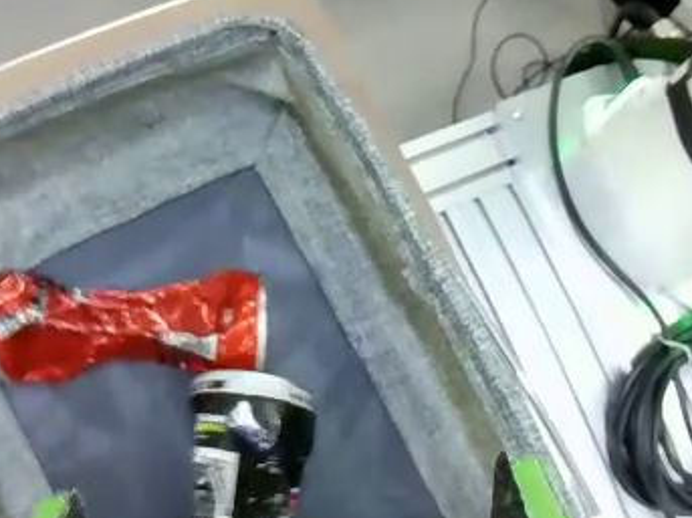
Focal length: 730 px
**Question:** Compared with point column 81, row 484, is point column 553, row 1 closer to the camera? Write 1 for yes and 0 for no.
**Answer:** 0

**Question:** Length of the straight line joining point column 553, row 1 and point column 81, row 484? Report lengths in cm. Digits only.
**Answer:** 147.7

**Question:** What's the depth to point column 253, row 341? Report lengths in cm. Digits only.
**Answer:** 30.2

**Question:** If I'm looking through this camera, how far away is point column 346, row 353? Report lengths in cm. Digits only.
**Answer:** 35.0

**Question:** How much is the distance from point column 440, row 396 to point column 142, row 398? Report lengths in cm. Digits only.
**Answer:** 14.1

**Question:** Estimate the distance from the camera to point column 440, row 396. Report lengths in cm. Digits only.
**Answer:** 34.3

